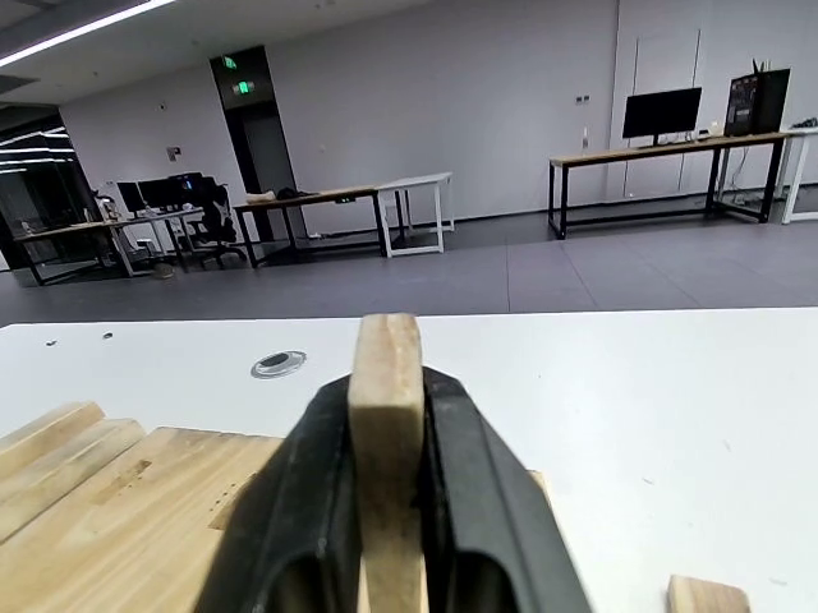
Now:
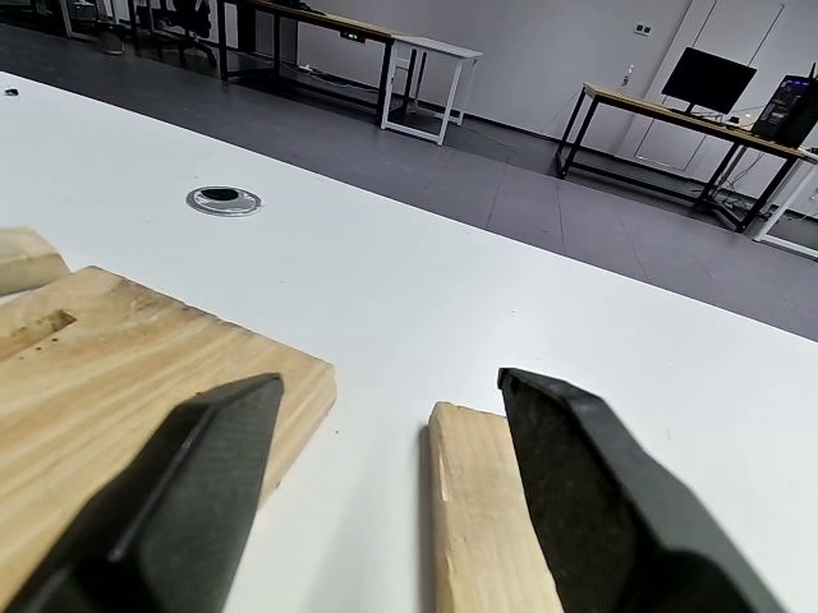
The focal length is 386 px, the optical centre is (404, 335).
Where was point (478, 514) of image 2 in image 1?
hidden
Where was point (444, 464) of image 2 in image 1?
hidden
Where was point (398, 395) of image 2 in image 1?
hidden
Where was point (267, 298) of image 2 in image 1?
hidden
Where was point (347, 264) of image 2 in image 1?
hidden
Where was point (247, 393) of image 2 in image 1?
on the gripper
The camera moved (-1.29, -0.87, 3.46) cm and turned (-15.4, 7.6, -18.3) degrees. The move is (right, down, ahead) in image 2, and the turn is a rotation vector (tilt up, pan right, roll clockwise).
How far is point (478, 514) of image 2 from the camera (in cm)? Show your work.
Same point in image 1: hidden, so can't triangulate
Estimated depth ≈ 13.3 cm
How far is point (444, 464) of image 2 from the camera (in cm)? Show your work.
Same point in image 1: hidden, so can't triangulate
Estimated depth ≈ 14.7 cm
